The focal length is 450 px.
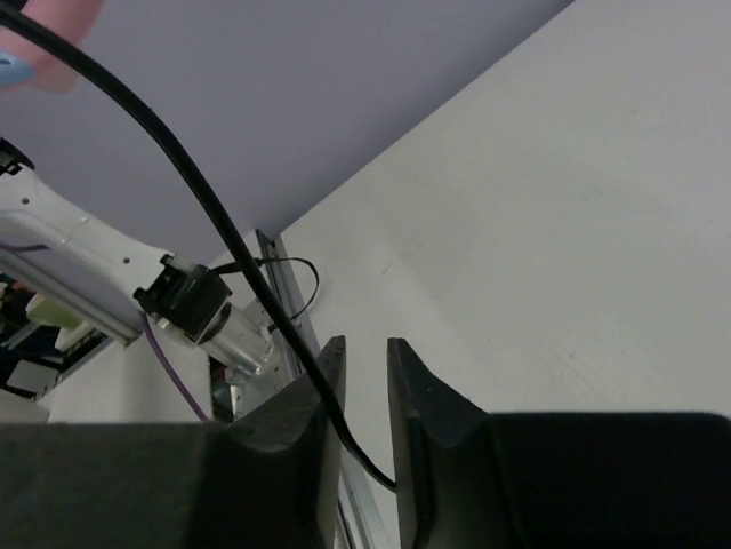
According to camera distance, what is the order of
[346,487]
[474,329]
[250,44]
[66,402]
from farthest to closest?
[66,402] > [250,44] > [474,329] > [346,487]

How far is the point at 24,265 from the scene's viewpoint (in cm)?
68.5

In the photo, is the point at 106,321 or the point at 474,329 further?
the point at 106,321

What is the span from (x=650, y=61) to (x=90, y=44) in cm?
71.9

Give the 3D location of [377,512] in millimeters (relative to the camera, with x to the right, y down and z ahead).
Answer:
(5, 196, 372)

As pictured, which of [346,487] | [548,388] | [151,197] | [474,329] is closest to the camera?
[548,388]

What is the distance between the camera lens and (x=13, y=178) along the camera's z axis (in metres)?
0.467

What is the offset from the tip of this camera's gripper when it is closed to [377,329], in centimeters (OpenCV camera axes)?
(0.9, 3.5, 35.8)

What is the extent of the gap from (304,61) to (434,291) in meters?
0.435

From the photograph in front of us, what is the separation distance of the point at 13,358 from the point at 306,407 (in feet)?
6.202

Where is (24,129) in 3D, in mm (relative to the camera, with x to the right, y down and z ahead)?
(-491, -209, 629)

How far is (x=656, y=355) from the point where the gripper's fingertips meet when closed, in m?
0.285

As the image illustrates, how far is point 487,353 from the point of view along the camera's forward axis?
41.2 cm

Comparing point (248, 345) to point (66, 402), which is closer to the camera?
point (248, 345)

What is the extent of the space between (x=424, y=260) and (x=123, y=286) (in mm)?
331

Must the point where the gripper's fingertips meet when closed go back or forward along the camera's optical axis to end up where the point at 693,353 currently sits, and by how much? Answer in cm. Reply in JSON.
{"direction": "forward", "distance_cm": 17.1}

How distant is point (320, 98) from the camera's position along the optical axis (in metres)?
0.727

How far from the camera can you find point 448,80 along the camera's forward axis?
0.775m

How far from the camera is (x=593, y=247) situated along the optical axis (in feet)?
1.380

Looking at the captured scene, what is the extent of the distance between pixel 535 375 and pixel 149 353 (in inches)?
25.07

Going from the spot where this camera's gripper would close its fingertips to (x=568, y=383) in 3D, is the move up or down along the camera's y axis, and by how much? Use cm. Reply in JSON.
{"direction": "down", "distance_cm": 6.1}

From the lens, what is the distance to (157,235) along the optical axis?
0.768m

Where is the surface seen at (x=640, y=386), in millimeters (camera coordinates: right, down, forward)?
(197, 79, 326)

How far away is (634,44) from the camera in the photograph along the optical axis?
57.4cm

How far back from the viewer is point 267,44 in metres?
0.663

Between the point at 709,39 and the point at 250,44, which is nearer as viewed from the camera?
the point at 709,39

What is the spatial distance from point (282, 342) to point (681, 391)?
42.3cm
